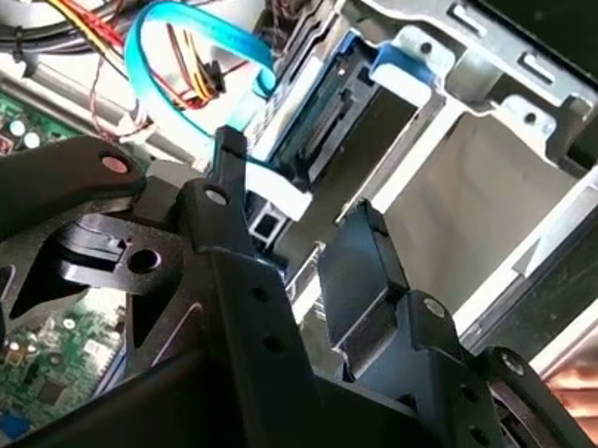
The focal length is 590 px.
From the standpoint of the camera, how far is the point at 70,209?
92 mm

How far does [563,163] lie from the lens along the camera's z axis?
0.531 ft

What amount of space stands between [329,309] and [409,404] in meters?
0.047

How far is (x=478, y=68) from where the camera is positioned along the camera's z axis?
0.552 ft

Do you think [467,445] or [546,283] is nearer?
[467,445]

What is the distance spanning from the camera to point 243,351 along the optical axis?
7.7 cm

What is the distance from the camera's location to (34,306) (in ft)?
0.330

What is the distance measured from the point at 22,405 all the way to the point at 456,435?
0.394 meters

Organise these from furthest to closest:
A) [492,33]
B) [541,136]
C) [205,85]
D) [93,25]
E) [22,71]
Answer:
[22,71]
[205,85]
[93,25]
[541,136]
[492,33]

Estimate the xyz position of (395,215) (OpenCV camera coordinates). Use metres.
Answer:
(0.053, -0.005, 0.329)

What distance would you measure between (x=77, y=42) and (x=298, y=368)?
0.224 m

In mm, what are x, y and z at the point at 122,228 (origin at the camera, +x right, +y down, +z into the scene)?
(-32, 1, 104)

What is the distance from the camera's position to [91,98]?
31.1cm

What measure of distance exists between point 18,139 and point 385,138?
0.223 m

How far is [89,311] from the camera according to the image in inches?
14.32

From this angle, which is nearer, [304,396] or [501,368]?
[304,396]

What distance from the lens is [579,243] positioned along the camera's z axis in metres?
0.168

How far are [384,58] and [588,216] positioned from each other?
0.072 metres

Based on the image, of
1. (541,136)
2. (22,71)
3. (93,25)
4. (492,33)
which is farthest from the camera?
(22,71)

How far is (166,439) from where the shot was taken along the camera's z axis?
0.068 m

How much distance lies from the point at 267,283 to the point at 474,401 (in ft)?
0.129

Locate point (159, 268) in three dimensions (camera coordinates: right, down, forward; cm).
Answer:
(-2.7, 0.9, 11.0)
